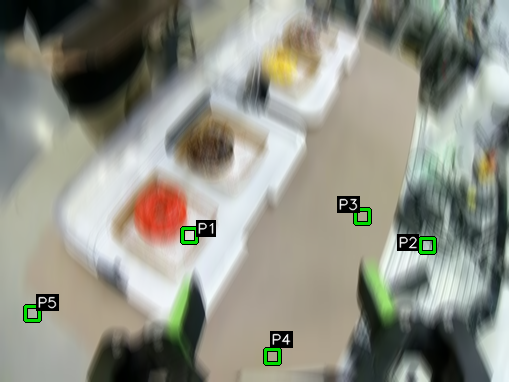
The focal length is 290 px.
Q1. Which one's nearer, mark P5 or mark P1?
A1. Mark P1.

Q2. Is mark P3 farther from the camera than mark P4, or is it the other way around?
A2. Mark P3 sits farther back.

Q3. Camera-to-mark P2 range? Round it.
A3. Around 70 cm.

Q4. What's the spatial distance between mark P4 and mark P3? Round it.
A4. Estimated: 32 cm.

